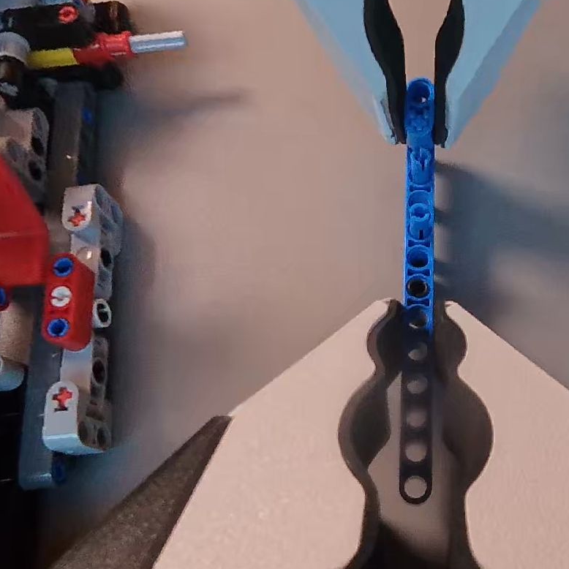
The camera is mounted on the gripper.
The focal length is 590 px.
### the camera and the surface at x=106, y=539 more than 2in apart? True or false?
true

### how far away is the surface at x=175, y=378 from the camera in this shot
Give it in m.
0.166m

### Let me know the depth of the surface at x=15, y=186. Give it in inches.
6.2in

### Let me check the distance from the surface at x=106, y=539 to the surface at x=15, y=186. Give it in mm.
102mm

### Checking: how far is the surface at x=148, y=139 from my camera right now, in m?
0.202m

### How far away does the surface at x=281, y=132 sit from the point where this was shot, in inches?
7.6in

